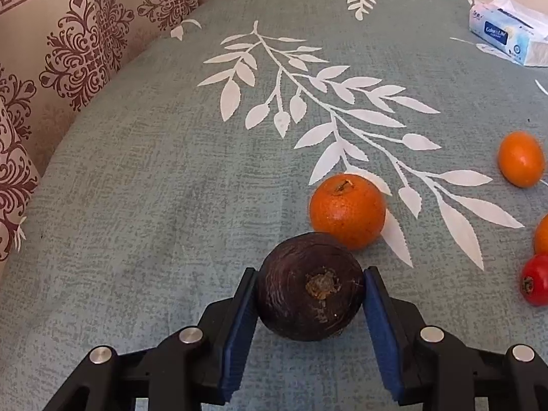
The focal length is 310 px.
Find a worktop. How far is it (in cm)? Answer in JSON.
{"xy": [161, 166], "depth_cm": 19.1}
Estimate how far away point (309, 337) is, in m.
0.104
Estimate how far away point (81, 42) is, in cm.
22.5
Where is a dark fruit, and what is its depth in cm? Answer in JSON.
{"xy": [309, 291], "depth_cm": 10.5}
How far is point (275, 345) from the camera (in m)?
0.125
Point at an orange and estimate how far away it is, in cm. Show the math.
Location: (348, 210)
Edge pixels: (314, 191), (383, 227)
Size in the image = √((383 − 314)² + (227 − 191)²) = 78 px
True size ≈ 3.8 cm
Distance = focal length × true size / size in the image = 310 × 3.8 / 78 = 15.1 cm
